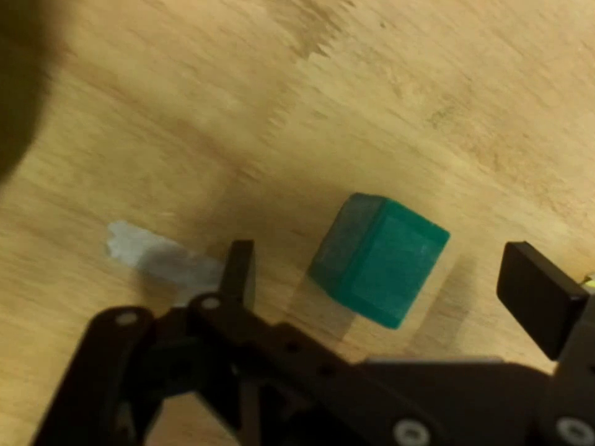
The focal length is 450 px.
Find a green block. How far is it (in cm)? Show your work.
Location: (383, 245)
Opposite edges: (347, 307), (404, 207)
Size in pixels = sqrt((404 - 347)^2 + (307 - 207)^2) = 115 px
True size ≈ 3.3 cm
Distance = focal length * true size / size in pixels = 450 * 3.3 / 115 = 12.9 cm
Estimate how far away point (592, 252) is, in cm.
18.2
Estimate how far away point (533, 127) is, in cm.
17.0
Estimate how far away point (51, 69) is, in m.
0.136
